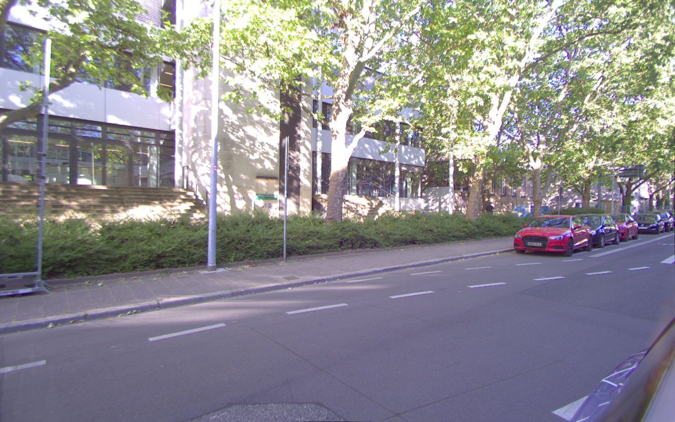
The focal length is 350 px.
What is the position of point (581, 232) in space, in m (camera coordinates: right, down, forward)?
(9.10, 0.92, 12.79)

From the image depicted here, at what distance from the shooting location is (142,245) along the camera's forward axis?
748 cm

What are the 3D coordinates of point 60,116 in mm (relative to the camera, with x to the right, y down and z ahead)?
(-13023, -4152, 16697)

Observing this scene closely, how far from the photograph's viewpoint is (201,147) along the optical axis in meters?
16.5

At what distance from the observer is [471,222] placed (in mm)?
16261

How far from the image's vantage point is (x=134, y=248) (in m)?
7.41

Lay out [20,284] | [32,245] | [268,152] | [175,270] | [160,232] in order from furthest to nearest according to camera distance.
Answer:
[268,152]
[160,232]
[175,270]
[32,245]
[20,284]

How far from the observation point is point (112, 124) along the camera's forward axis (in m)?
18.0

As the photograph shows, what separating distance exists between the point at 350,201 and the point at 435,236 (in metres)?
8.17

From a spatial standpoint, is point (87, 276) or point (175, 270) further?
point (175, 270)

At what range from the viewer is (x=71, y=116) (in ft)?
54.9

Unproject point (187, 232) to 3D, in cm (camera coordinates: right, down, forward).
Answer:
(-351, 59, 843)

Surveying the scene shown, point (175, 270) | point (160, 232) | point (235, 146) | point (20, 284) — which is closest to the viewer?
point (20, 284)

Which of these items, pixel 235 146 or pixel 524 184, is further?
pixel 524 184

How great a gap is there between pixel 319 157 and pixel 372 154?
31.6 ft

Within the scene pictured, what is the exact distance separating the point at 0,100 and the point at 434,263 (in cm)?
1910

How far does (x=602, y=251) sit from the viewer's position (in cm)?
1282

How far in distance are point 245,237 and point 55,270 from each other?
394 centimetres

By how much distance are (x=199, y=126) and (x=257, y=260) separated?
10.1m

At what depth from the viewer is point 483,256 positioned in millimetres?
11809

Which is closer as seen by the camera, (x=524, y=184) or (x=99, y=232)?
(x=99, y=232)

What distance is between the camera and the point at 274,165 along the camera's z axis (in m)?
18.3

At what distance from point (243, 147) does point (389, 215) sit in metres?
7.95
